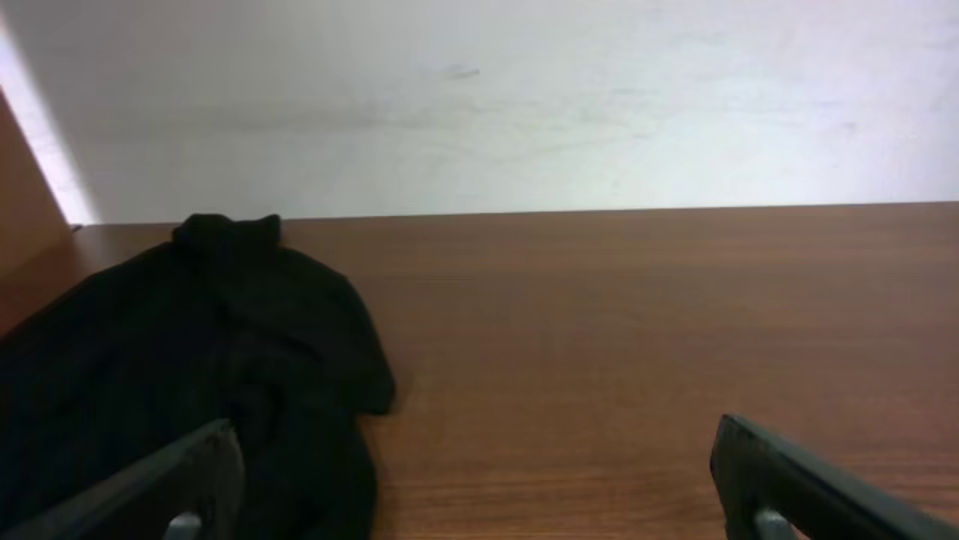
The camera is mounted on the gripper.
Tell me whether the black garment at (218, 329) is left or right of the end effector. Left, as far as I can tell.
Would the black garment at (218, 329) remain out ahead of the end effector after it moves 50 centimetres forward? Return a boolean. false
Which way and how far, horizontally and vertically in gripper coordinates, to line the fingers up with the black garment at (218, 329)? Go 21.0 centimetres to the left and 14.0 centimetres down.
